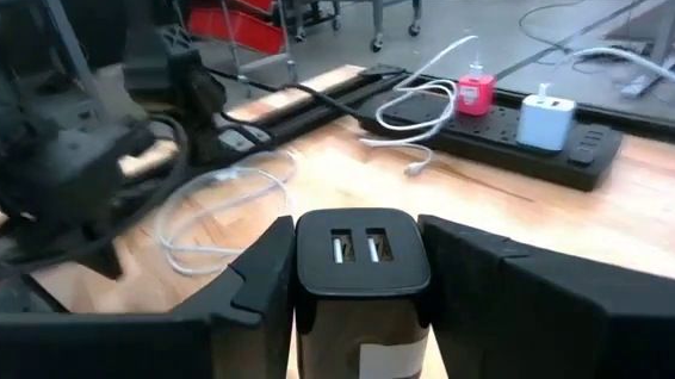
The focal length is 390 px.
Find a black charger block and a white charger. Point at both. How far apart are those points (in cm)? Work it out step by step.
Black charger block: pixel (360, 262), depth ≈ 9.1 cm
White charger: pixel (544, 119), depth ≈ 37.4 cm
Gap in the image plane ≈ 22.8 cm
Depth gap = 37.4 − 9.1 = 28.3 cm
Total distance = √(gap in the image plane² + depth gap²) = √(22.8² + 28.3²) = 36.3 cm
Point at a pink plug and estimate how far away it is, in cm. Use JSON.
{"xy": [476, 92], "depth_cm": 45.2}
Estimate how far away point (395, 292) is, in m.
0.085
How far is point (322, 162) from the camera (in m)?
0.482
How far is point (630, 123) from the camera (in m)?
0.433
